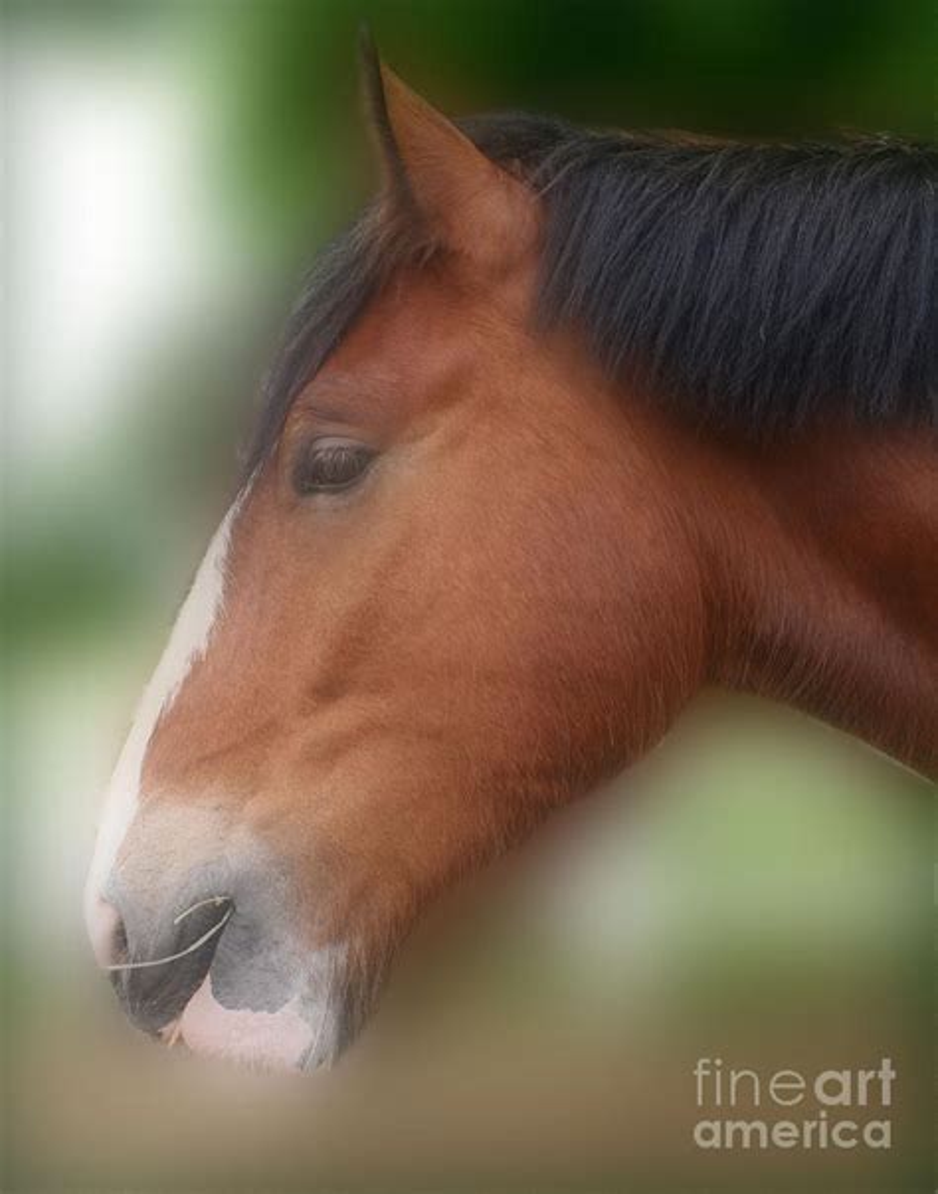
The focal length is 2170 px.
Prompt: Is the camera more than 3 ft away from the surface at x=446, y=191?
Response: yes

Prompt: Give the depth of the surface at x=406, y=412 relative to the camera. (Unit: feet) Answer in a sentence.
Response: The estimated depth of the surface at x=406, y=412 from the camera is 4.8 ft.

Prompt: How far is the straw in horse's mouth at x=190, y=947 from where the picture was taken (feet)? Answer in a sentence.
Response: By my estimate, the straw in horse's mouth at x=190, y=947 is 4.8 ft from the camera.

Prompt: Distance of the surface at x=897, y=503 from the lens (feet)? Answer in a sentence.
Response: The range from the camera to the surface at x=897, y=503 is 4.7 ft.

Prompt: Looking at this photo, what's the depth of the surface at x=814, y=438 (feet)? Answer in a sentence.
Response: The estimated depth of the surface at x=814, y=438 from the camera is 4.7 ft.

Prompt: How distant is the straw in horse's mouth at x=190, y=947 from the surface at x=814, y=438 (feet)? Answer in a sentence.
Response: The 3D distance between the surface at x=814, y=438 and the straw in horse's mouth at x=190, y=947 comes to 1.8 ft.

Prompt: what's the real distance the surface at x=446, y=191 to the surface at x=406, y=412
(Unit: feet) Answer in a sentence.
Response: As the crow flies, the surface at x=446, y=191 to the surface at x=406, y=412 is 0.5 ft.

